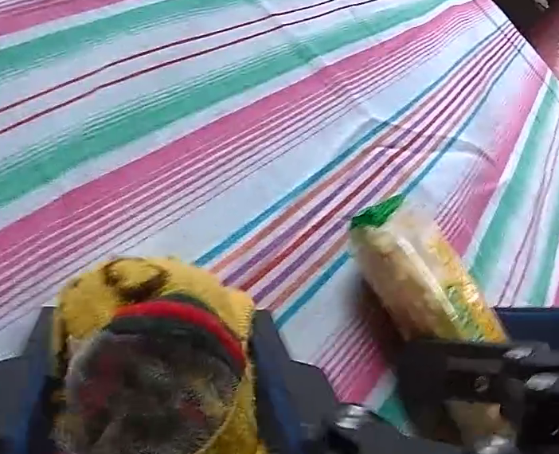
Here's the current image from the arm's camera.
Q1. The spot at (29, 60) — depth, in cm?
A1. About 14.8 cm.

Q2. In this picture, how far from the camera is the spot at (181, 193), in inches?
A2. Maybe 6.2 in.

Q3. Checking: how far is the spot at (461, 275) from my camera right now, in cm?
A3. I'd say 17.6 cm.

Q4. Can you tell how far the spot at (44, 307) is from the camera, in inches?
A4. Roughly 4.3 in from the viewpoint.

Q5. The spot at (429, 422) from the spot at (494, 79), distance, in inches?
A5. Roughly 11.5 in.

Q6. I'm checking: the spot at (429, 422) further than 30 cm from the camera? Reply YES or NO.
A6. NO

